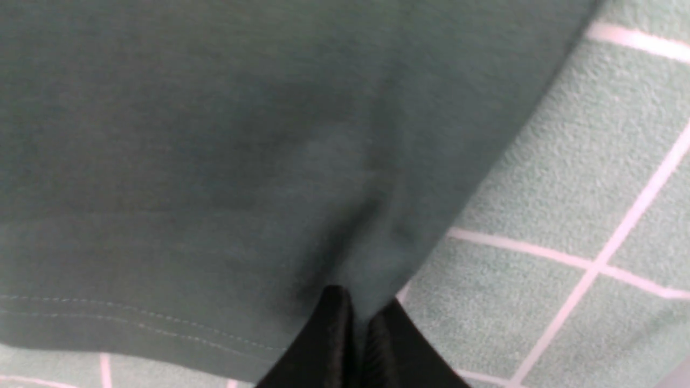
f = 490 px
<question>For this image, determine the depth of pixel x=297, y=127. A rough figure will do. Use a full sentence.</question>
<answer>By my estimate, pixel x=297, y=127 is 10cm from the camera.</answer>
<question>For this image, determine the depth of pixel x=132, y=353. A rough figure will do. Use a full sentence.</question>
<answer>By my estimate, pixel x=132, y=353 is 14cm from the camera.</answer>
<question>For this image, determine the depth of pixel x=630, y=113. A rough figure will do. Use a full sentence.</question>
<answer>By my estimate, pixel x=630, y=113 is 9cm from the camera.</answer>
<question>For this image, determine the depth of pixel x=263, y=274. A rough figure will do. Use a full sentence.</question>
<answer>By my estimate, pixel x=263, y=274 is 12cm from the camera.</answer>
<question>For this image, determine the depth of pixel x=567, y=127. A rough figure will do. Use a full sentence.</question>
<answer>By my estimate, pixel x=567, y=127 is 9cm from the camera.</answer>
